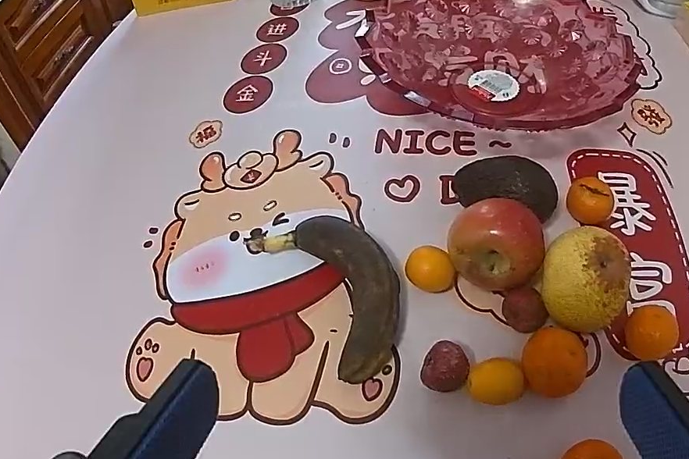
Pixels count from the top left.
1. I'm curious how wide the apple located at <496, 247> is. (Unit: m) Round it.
0.06 m.
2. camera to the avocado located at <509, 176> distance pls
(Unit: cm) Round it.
35 cm.
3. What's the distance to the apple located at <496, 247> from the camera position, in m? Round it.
0.30 m.
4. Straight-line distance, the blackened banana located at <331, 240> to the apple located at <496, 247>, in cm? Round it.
12 cm.
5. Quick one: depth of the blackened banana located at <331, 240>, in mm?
342 mm.
